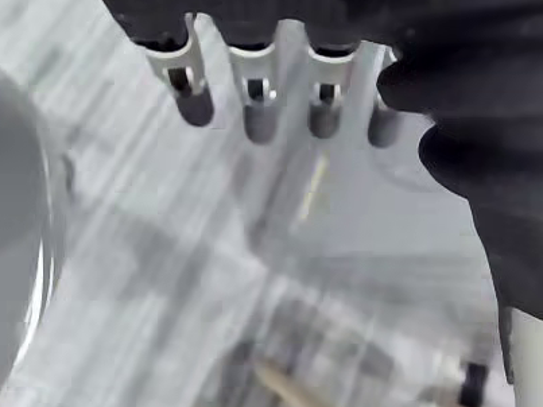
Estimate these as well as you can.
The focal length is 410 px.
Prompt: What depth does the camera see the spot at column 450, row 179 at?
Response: Maybe 65 mm.

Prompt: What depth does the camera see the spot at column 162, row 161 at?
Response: Maybe 623 mm.

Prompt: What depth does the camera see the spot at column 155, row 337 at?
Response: Maybe 588 mm.

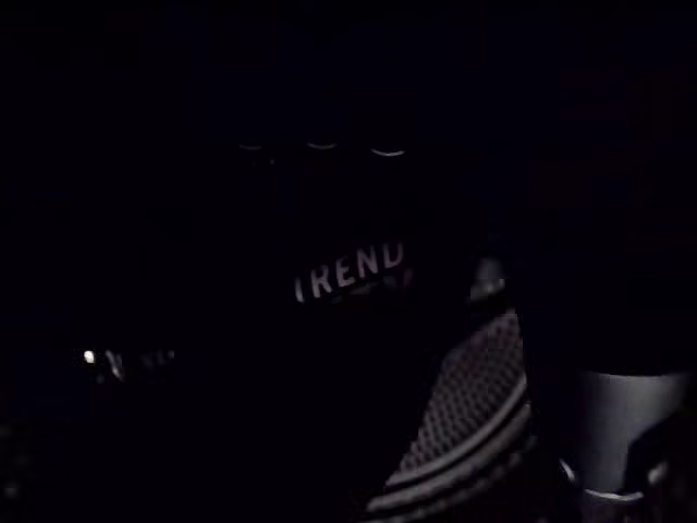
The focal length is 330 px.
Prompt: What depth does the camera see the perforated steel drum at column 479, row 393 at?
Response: Maybe 440 mm.

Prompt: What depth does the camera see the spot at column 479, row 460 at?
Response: Maybe 435 mm.

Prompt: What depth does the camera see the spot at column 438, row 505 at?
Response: Maybe 441 mm.

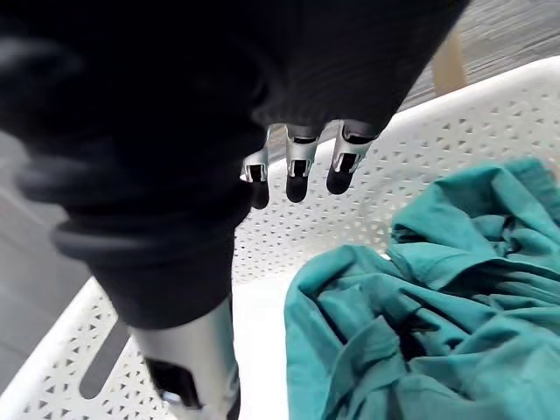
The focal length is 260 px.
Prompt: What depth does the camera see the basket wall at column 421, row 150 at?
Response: Maybe 203 mm.

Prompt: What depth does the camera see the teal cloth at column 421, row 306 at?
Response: Maybe 186 mm.

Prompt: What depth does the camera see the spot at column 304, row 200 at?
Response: Maybe 250 mm.

